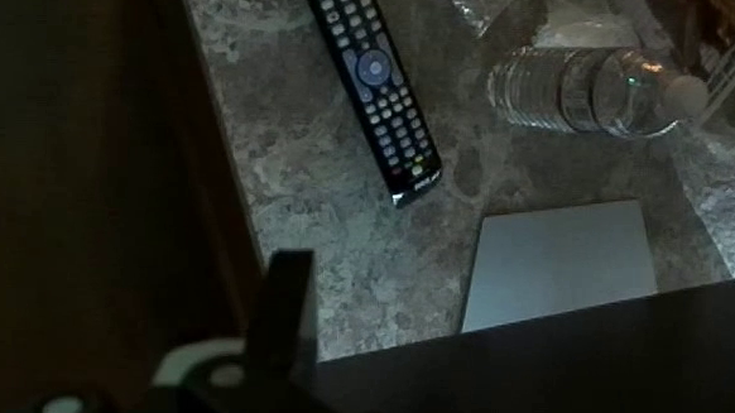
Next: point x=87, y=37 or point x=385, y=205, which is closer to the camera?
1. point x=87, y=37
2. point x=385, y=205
2. point x=385, y=205
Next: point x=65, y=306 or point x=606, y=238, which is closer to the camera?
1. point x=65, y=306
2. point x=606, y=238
2. point x=606, y=238
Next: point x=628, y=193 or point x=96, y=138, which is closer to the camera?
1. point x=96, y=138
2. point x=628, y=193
2. point x=628, y=193
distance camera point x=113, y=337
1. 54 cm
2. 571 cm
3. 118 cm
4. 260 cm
3. 118 cm
